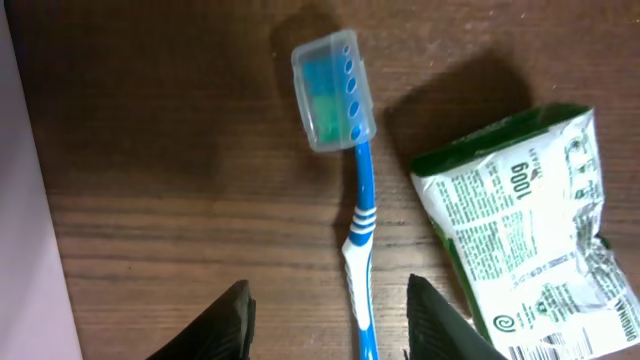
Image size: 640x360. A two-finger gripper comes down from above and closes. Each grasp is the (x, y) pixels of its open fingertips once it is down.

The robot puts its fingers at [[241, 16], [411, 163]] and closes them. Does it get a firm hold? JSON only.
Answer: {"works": false, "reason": "blocked"}

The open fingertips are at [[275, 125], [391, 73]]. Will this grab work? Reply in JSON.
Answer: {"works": true}

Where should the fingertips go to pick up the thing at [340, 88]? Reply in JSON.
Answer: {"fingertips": [[268, 111], [394, 78]]}

